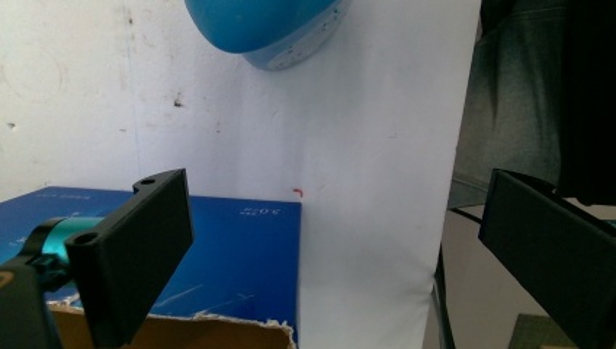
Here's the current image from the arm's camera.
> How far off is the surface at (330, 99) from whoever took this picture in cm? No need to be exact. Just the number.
28
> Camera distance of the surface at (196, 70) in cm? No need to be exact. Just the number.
27
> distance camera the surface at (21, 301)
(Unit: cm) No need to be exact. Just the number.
5
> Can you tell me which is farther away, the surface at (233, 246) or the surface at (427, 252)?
surface at (427, 252)
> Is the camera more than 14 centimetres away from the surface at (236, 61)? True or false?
true
